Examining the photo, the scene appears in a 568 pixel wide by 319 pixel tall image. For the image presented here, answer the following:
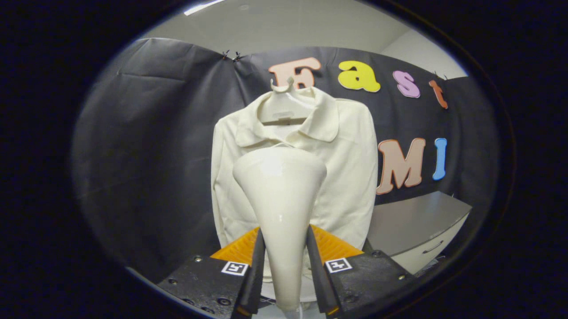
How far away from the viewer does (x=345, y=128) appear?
264 millimetres

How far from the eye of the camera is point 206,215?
44.9 centimetres

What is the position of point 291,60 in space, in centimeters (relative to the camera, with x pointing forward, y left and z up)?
(58.3, -1.9, 64.6)

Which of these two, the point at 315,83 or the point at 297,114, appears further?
the point at 315,83

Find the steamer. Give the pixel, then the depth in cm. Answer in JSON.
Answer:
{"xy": [280, 195], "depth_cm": 11.8}

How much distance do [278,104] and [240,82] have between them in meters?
0.570

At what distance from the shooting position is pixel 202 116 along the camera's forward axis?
0.497 meters

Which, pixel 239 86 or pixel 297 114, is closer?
pixel 297 114

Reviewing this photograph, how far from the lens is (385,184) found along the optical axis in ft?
1.930

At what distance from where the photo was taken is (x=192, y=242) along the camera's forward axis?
14.66 inches

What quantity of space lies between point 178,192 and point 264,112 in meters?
0.436

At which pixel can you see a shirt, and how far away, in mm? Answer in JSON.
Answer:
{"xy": [346, 157], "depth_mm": 261}

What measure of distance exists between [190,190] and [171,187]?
0.080 metres

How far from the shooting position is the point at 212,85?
532 millimetres

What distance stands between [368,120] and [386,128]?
1.395 feet

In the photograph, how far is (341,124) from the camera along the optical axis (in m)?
0.266

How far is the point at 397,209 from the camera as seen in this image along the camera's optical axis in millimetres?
427

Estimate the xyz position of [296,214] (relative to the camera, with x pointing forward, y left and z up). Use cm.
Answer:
(11.5, -0.7, -5.0)

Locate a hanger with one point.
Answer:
(284, 104)

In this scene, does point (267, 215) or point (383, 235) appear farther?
point (383, 235)
